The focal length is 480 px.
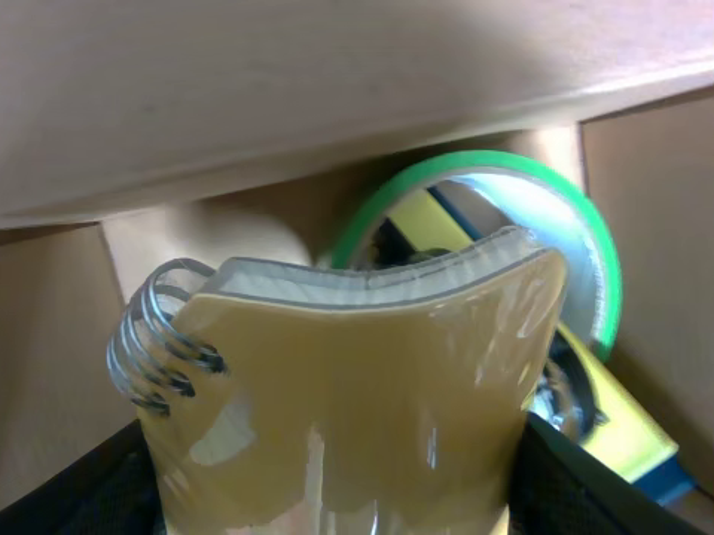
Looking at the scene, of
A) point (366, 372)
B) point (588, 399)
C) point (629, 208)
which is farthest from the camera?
point (629, 208)

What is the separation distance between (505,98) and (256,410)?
2.63 inches

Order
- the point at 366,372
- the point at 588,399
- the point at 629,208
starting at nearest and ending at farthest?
the point at 366,372, the point at 588,399, the point at 629,208

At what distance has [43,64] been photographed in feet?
0.251

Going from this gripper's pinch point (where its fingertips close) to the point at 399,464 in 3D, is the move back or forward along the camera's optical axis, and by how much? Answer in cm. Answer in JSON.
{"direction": "back", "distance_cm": 1.9}

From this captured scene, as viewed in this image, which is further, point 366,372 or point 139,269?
point 139,269

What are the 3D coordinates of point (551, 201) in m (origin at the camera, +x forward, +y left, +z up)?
(0.140, -0.055, 0.019)

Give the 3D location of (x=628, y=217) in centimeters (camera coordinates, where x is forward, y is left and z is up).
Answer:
(16.7, -9.2, 1.7)

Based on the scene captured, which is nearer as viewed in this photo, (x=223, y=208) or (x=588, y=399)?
(x=588, y=399)

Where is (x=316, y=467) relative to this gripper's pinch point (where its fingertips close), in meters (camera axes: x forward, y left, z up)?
(-0.020, 0.001, 0.003)

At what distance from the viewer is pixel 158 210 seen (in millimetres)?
167

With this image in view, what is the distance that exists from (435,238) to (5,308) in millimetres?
112

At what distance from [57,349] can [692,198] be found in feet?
0.595

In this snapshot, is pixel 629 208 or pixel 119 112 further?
pixel 629 208

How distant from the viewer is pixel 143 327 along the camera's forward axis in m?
0.069

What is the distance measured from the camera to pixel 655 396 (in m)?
0.172

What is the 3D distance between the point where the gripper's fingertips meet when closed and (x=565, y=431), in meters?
0.063

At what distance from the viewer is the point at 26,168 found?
0.076 m

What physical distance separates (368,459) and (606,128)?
5.84 inches

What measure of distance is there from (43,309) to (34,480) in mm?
42

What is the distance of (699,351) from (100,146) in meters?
0.169

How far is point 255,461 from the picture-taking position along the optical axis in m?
0.074

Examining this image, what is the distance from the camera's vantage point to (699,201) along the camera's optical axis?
0.139 metres

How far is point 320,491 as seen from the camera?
0.077 m

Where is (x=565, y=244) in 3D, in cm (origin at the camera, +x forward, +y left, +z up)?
(14.4, -6.1, 0.7)

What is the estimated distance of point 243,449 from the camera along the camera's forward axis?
73 mm

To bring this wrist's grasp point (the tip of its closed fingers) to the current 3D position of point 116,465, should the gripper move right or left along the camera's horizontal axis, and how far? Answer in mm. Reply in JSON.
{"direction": "left", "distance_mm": 31}
